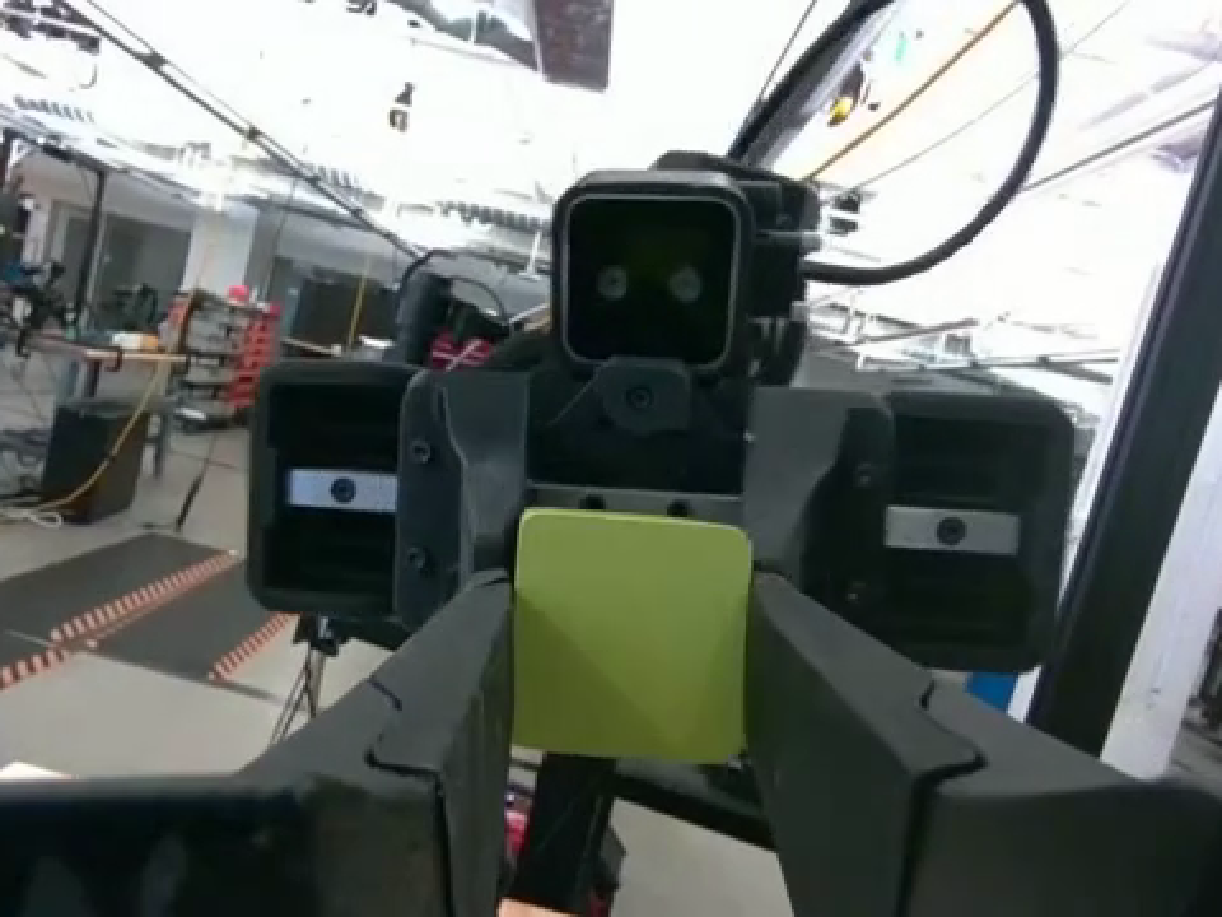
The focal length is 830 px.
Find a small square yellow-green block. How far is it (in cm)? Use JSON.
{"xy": [632, 582], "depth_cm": 10.1}
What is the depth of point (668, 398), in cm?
19.3
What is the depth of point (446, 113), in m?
4.940
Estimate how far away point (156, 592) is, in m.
3.299
